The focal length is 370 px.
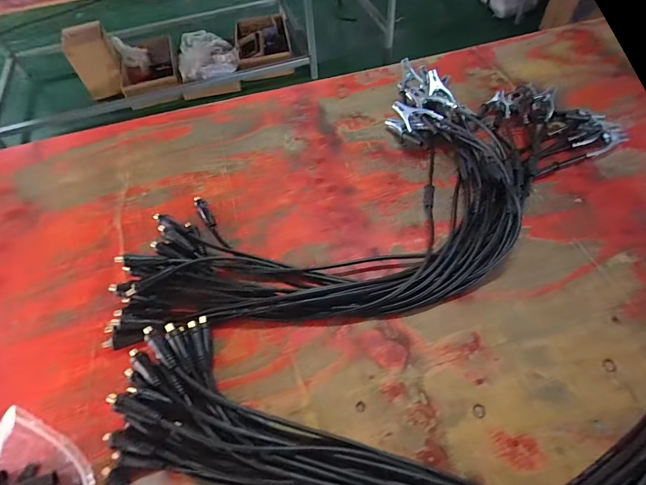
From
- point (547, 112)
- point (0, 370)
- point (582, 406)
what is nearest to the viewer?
point (582, 406)

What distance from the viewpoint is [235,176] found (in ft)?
3.08

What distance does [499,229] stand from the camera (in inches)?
29.89

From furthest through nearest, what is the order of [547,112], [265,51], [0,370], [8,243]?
1. [265,51]
2. [547,112]
3. [8,243]
4. [0,370]

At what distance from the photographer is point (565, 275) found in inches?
27.64

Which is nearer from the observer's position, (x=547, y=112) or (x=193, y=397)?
(x=193, y=397)

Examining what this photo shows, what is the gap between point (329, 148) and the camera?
979 mm

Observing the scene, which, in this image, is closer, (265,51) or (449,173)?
(449,173)

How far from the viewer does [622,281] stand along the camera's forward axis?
678 mm

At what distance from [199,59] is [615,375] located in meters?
2.64

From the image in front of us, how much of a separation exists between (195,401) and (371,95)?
93.3 centimetres

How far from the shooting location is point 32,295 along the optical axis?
78.7 cm

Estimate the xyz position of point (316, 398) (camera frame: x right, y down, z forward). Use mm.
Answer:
(-11, 265, 621)

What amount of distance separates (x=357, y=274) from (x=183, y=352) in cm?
35.5

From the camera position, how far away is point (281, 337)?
0.71 m

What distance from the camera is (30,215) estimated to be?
90.7 centimetres

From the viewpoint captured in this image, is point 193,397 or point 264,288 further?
point 264,288

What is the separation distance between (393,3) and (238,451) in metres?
2.46

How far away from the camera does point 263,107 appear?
41.43 inches

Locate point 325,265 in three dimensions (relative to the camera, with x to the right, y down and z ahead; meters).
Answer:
(0.004, 0.048, 0.768)

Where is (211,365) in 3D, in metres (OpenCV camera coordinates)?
(-0.198, 0.220, 0.653)

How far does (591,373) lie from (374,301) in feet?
1.23

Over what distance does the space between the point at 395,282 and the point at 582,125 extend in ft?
2.29
